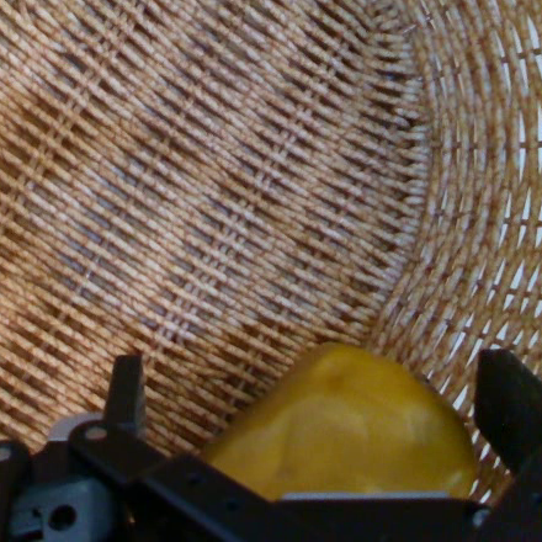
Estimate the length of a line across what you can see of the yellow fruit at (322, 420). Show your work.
True size ~ 5.5 cm
Opposite edges: (233, 421), (461, 420)
Apparent size = sqrt((461 - 233)**2 + (421 - 420)**2) = 228 px
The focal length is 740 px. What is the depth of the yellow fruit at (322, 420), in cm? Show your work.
Depth = focal length * true size / apparent size = 740 * 5.5 / 228 = 17.9 cm
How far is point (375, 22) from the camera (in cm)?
23.4
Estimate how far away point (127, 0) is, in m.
0.222
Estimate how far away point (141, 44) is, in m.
0.221
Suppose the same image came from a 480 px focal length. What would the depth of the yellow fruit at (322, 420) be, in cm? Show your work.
Depth = focal length * true size / apparent size = 480 * 5.5 / 228 = 11.6 cm
